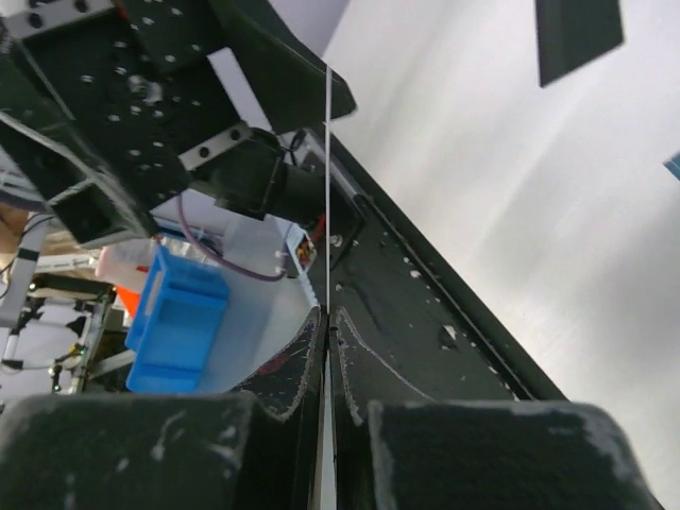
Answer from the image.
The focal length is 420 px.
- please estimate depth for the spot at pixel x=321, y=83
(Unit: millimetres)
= 165
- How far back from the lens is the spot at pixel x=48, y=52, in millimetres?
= 179
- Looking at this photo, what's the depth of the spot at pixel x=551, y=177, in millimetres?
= 264
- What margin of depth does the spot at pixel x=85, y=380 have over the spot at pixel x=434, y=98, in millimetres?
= 2424
